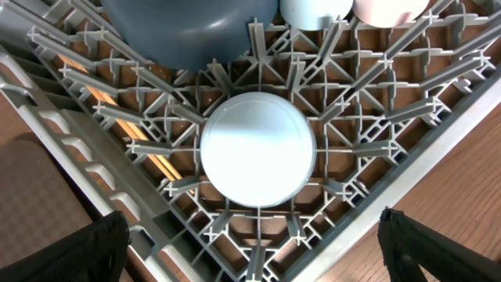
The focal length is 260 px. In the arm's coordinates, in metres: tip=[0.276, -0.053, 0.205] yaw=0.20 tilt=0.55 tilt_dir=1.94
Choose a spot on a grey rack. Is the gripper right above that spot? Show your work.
Grey rack: at (167, 232)
Where the gripper would land: (264, 196)
Error right in the image ≈ -0.104 m
Error up in the image ≈ -0.043 m
Image right, in the arm's axes = (cos(yaw), sin(yaw)) = (cos(0.20), sin(0.20)) = (0.980, 0.199)
Image up, in the arm's axes = (-sin(yaw), cos(yaw)) = (-0.199, 0.980)
Move = error right * image right + error up * image up = -0.104 * (0.980, 0.199) + (-0.043) * (-0.199, 0.980) = (-0.093, -0.063) m
Target = tip + move = (0.276, -0.053) + (-0.093, -0.063) = (0.183, -0.116) m
Length of the move = sqrt((-0.093)^2 + (-0.063)^2) = 0.112 m
Lined up (within 0.02 m)? 0.112 >= 0.02, so no
